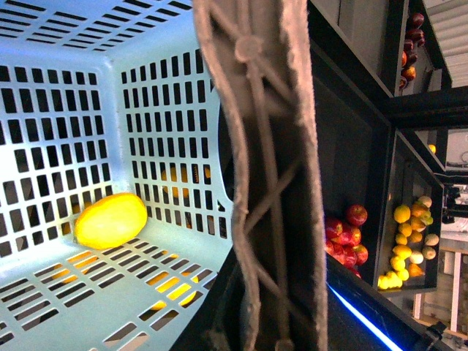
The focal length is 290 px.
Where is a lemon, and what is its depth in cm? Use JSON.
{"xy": [110, 220], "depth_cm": 30.9}
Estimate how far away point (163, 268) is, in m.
0.287
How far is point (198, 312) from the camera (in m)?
0.070
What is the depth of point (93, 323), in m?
0.223
